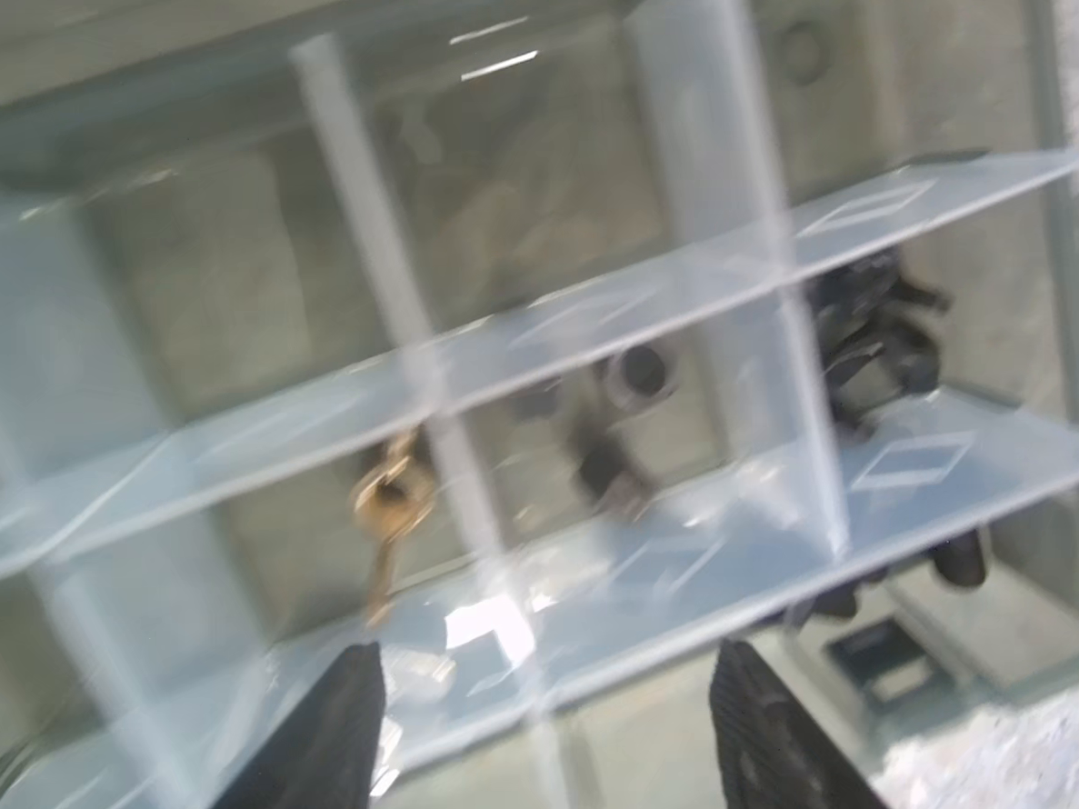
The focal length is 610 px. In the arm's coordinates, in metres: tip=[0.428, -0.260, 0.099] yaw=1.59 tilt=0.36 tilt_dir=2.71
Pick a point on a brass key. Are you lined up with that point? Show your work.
Brass key: at (388, 508)
Where the gripper would land: (497, 468)
Offset right in the image: about -0.029 m
Offset up in the image: about -0.005 m
Image right, in the arm's axes = (cos(yaw), sin(yaw)) = (cos(1.59), sin(1.59)) = (-0.019, 1.000)
Image up, in the arm's axes = (-sin(yaw), cos(yaw)) = (-1.000, -0.019)
Move = offset right * image right + offset up * image up = -0.029 * (-0.019, 1.000) + (-0.005) * (-1.000, -0.019) = (0.006, -0.029) m
Target = tip + move = (0.428, -0.260) + (0.006, -0.029) = (0.434, -0.289) m
Length of the move = sqrt(0.006^2 + (-0.029)^2) = 0.030 m
Lined up (within 0.02 m)? 0.030 >= 0.02, so no
